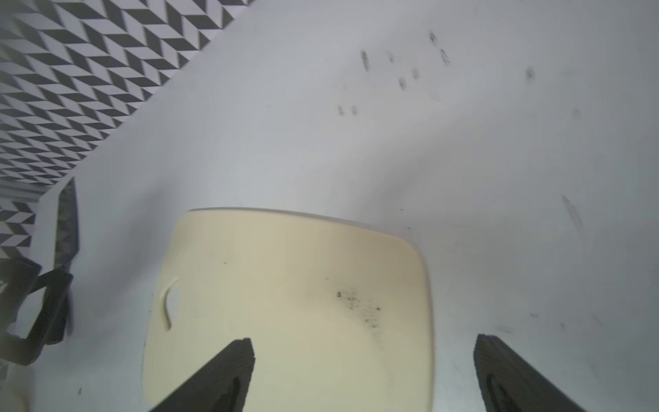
In this picture, how far from the camera is the spot at (558, 220) (cm)?
Answer: Roughly 12.1 centimetres.
What's farther from the viewpoint: the spot at (177, 100) or the spot at (143, 325)?
Answer: The spot at (177, 100).
Compute the depth of the spot at (221, 105) in camera coordinates. (in cm)
Answer: Roughly 29.4 centimetres.
Which of the spot at (576, 243) and the spot at (428, 180) is at the greater distance from the camera?
Answer: The spot at (428, 180).
I need the actual distance from the spot at (149, 303) to the spot at (558, 220), not the on-screen one. (in cm)
Answer: Roughly 38.4 centimetres.
I'd like to know the distance between the spot at (221, 105) and the spot at (428, 180). (in cm)
Answer: Roughly 27.2 centimetres.
dist the spot at (576, 243) to the spot at (143, 325) (cm)?
Answer: Roughly 39.4 centimetres.
